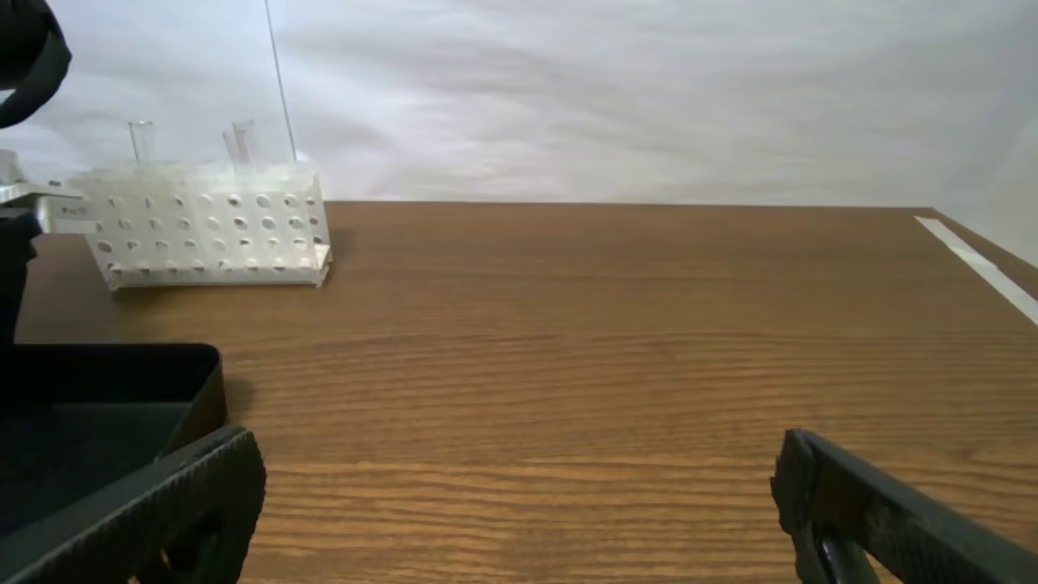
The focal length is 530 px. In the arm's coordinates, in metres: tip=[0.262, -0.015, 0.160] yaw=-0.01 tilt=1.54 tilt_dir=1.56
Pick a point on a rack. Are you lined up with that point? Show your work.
Rack: pixel (205, 227)
Going straight down, the gripper lands: below the picture
Gap right in the picture ≈ -0.250 m
Gap up in the picture ≈ 0.315 m
Picture right, in the arm's axes = (cos(yaw), sin(yaw)) = (cos(-0.01), sin(-0.01)) = (1.000, -0.010)
Picture up, in the arm's axes = (-sin(yaw), cos(yaw)) = (0.010, 1.000)
Move = gap right × picture right + gap up × picture up = -0.250 × (1.000, -0.010) + 0.315 × (0.010, 1.000) = (-0.247, 0.318) m
New position = tip + move = (0.262, -0.015) + (-0.247, 0.318) = (0.015, 0.303) m
Distance to move = √((-0.247)² + 0.318²) = 0.403 m
Lined up (within 0.02 m)? 0.403 ≥ 0.02, so no
